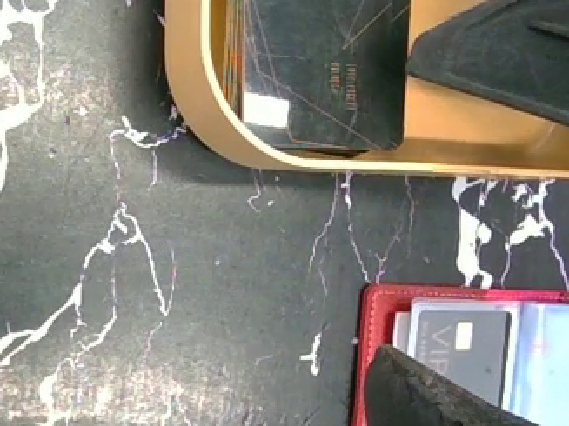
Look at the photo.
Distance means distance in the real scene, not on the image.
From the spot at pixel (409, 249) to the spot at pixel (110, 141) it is 0.128 m.
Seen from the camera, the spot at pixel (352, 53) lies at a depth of 0.254 m.
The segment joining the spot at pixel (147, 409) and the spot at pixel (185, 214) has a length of 0.069 m.
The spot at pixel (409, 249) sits 0.308 m from the camera.
